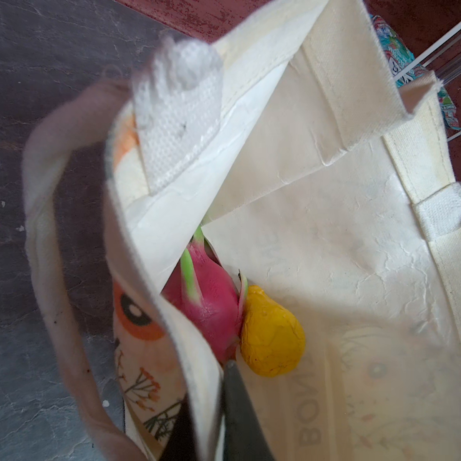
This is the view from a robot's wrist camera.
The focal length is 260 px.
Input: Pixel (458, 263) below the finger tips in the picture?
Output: no
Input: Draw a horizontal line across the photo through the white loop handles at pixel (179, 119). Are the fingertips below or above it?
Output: below
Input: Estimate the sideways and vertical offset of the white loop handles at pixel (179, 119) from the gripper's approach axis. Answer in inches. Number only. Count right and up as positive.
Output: [-0.3, +3.2]
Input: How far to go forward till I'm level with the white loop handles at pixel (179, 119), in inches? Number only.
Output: 0.5
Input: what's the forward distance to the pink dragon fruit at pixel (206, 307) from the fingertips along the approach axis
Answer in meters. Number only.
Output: 0.114
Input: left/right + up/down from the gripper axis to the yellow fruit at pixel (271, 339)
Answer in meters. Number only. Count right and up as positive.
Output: [+0.055, -0.110]
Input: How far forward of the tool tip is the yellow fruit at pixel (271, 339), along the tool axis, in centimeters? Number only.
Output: 11.4
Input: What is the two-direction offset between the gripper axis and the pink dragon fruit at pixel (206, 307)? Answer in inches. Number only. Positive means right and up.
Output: [-0.3, -2.9]
